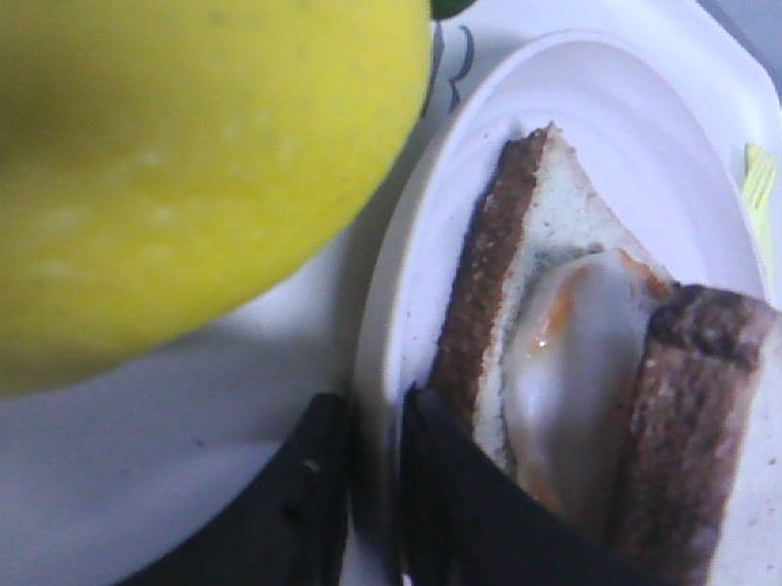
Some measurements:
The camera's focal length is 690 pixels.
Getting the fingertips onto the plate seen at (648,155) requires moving 8.9 centimetres to the right, 3.2 centimetres up and 12.3 centimetres forward.
